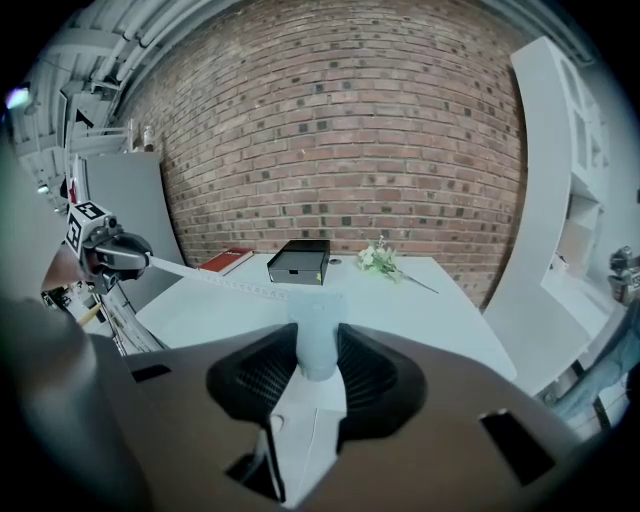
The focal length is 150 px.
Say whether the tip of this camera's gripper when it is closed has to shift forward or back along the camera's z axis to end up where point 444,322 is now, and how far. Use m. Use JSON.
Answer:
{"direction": "forward", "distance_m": 0.211}

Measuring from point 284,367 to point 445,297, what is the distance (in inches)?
20.90

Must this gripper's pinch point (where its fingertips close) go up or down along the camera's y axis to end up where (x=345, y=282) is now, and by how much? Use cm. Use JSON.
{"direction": "down", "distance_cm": 5.1}

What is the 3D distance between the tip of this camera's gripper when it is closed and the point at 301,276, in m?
0.419

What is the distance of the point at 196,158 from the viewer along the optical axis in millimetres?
636

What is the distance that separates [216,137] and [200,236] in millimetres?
628

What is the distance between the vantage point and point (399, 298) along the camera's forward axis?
1.406 ft

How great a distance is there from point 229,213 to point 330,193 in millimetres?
564

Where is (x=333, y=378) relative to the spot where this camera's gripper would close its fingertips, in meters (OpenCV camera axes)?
(0.031, 0.193, 0.140)

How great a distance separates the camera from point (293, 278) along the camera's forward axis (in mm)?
530

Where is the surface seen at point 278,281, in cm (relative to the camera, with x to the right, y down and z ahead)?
(-16.0, 10.5, 54.7)

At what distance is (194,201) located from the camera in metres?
0.757

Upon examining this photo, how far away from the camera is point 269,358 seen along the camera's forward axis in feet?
0.241

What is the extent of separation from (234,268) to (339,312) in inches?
27.44

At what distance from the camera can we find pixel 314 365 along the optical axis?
9.7cm

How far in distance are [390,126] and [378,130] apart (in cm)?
5.2

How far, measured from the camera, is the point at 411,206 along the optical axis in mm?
581

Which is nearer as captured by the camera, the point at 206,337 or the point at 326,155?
the point at 206,337

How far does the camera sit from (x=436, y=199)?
1.781 feet

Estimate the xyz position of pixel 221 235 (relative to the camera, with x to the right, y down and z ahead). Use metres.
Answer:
(-0.608, -0.109, 0.821)

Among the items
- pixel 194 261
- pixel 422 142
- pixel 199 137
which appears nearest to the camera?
pixel 422 142

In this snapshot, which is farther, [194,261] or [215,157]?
[194,261]

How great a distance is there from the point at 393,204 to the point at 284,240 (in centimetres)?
54.2

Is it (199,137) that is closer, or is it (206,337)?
(206,337)

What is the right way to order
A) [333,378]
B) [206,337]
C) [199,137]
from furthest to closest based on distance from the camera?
[199,137], [206,337], [333,378]

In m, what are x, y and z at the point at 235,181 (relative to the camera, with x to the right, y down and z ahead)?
(-0.436, -0.366, 0.667)

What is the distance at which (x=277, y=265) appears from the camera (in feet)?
1.798
